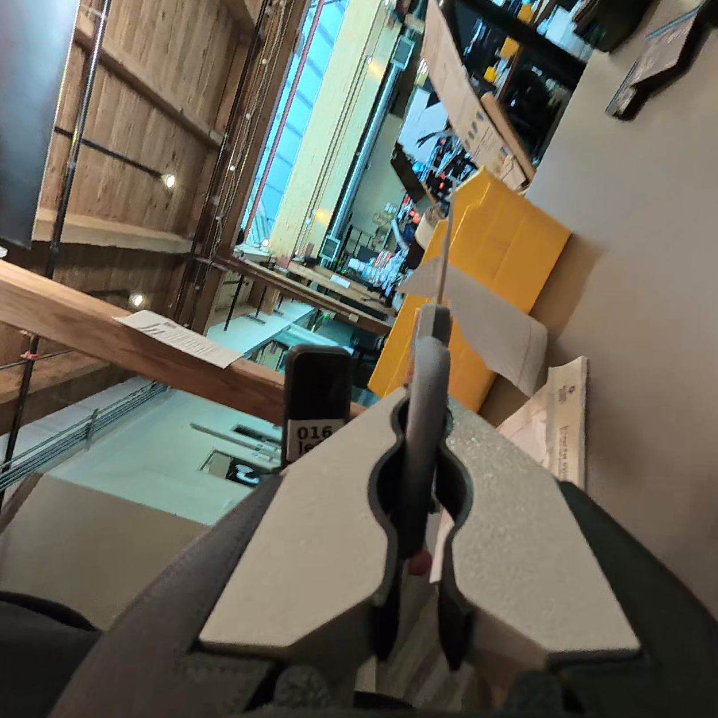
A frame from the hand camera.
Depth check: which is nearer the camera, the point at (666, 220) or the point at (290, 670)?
point at (290, 670)

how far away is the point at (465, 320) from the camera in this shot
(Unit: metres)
0.360

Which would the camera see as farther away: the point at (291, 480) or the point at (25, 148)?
point at (25, 148)

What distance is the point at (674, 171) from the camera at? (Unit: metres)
0.307

